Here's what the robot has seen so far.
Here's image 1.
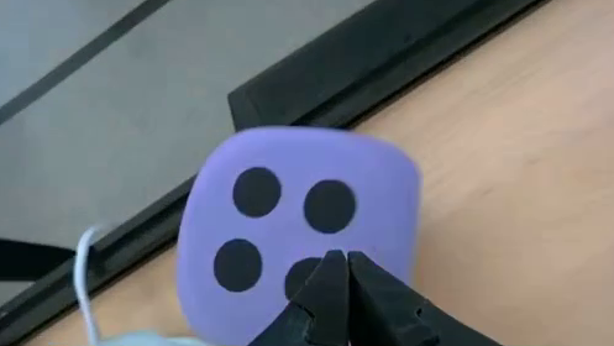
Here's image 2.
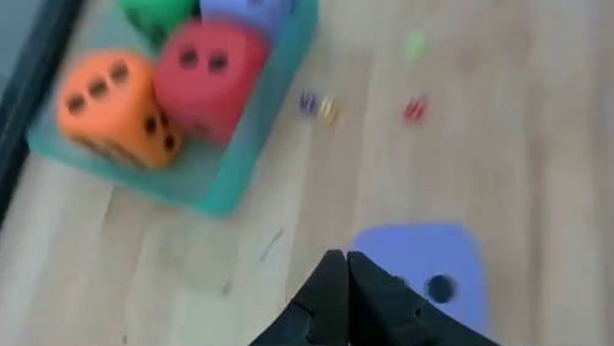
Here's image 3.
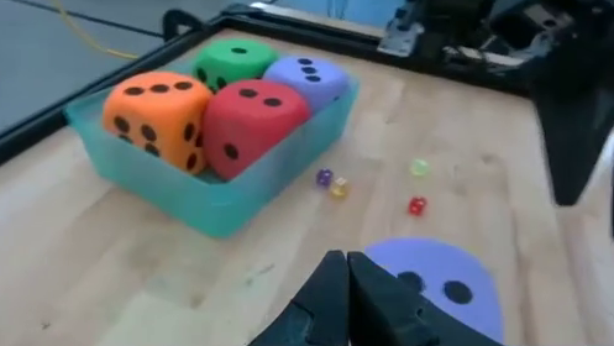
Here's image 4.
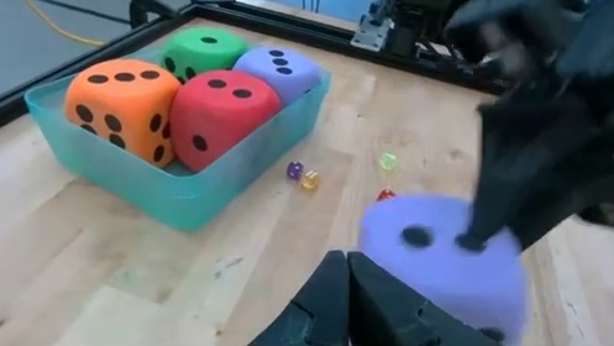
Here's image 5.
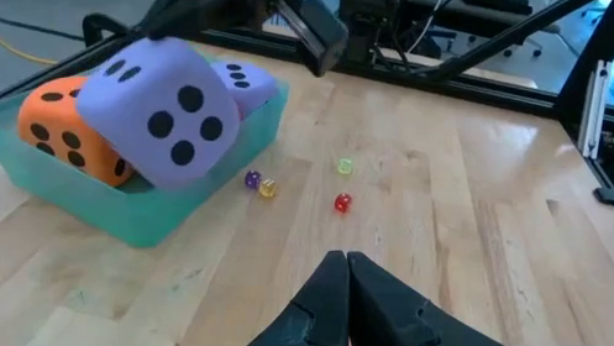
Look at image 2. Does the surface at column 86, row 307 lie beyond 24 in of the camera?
No
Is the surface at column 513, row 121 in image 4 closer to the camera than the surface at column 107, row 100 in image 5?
Yes
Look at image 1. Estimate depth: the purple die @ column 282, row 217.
5.3 in
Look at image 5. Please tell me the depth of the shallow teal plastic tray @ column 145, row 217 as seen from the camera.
12.2 in
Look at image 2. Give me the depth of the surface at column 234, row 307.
12.7 in
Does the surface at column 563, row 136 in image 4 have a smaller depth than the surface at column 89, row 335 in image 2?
Yes
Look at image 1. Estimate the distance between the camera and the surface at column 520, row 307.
6.9 in
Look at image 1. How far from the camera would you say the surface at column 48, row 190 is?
46.2 in
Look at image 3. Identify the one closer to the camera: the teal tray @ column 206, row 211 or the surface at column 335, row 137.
The teal tray @ column 206, row 211
